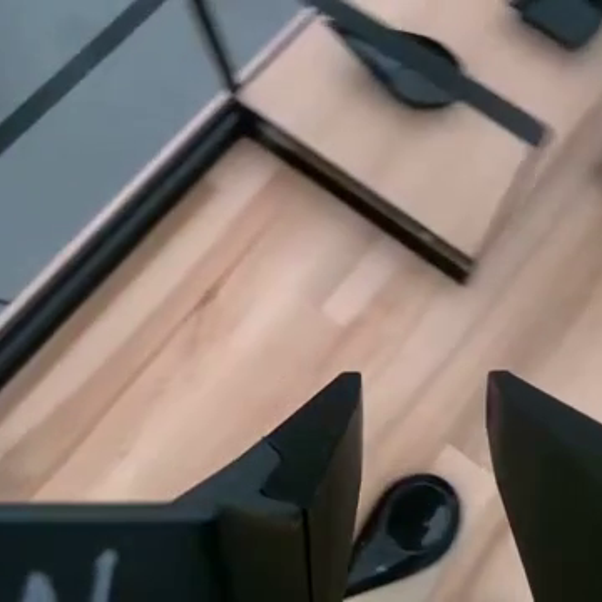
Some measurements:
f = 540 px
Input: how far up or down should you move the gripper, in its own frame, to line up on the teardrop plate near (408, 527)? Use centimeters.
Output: down 17.4
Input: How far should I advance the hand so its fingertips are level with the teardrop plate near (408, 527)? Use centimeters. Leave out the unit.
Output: 15.7
